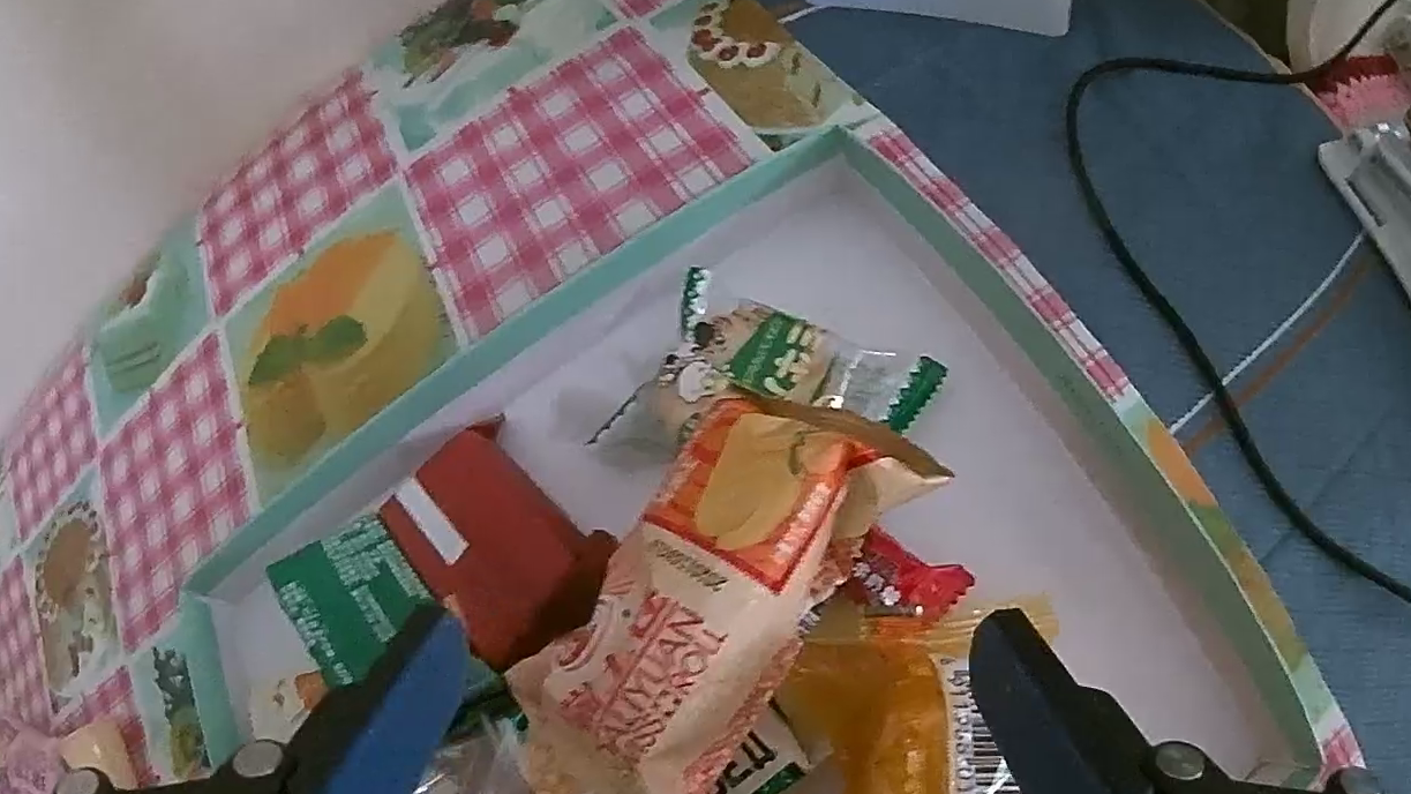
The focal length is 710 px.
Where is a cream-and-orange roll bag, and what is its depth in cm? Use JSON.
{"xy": [712, 619], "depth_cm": 12.2}
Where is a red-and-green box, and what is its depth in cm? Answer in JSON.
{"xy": [470, 549], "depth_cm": 18.2}
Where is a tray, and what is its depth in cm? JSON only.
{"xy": [1047, 365], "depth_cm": 16.8}
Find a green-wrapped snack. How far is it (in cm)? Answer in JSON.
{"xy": [770, 353], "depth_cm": 18.5}
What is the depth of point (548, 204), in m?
0.254
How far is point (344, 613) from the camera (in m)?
0.170
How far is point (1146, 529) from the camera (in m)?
0.158
